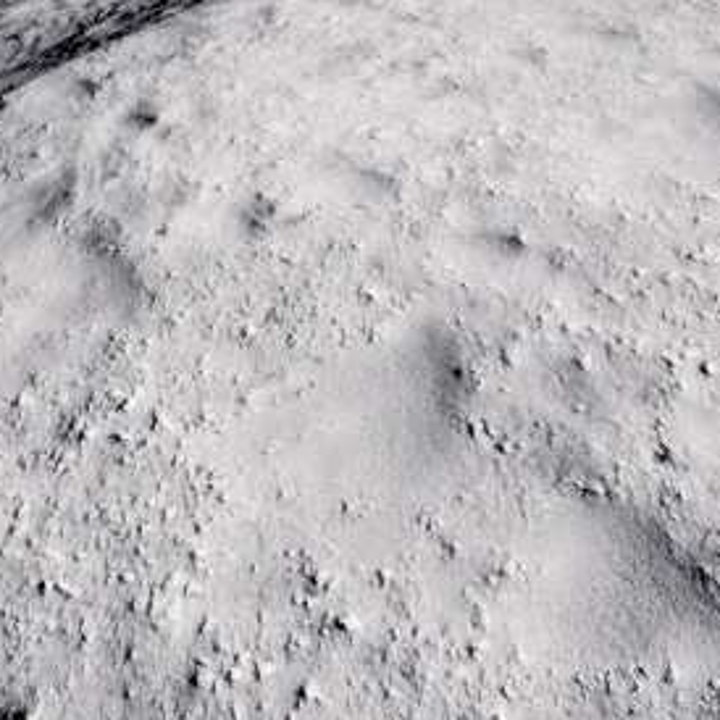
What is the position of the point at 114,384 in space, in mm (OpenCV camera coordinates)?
(-1559, 129, 5506)

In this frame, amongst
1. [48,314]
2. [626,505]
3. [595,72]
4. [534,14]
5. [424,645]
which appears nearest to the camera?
[424,645]

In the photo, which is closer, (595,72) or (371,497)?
(371,497)

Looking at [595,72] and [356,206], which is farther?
[595,72]

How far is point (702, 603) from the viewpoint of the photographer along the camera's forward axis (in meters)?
3.77

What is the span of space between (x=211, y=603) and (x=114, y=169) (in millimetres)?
4789

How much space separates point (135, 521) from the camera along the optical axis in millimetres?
4669

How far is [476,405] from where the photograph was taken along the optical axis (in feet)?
15.9

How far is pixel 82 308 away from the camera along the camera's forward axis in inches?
243

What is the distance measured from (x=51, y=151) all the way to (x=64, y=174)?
1.93ft

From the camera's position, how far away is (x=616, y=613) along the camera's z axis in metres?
3.81

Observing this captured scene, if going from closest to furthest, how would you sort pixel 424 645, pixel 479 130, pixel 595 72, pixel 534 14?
1. pixel 424 645
2. pixel 479 130
3. pixel 595 72
4. pixel 534 14

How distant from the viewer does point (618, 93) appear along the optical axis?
7694 mm

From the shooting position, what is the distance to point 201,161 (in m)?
7.55

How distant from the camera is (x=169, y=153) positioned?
25.5 feet

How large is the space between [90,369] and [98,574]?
164 centimetres

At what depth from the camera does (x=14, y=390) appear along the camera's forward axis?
564 centimetres

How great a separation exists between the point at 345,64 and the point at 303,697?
23.9 ft

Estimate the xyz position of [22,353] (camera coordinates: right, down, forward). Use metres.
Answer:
(-2.30, -0.08, 5.91)

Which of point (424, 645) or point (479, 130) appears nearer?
point (424, 645)

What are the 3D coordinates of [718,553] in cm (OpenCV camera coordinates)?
(168, 88, 393)

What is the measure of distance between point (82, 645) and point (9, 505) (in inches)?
43.7

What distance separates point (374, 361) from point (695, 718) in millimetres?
2643
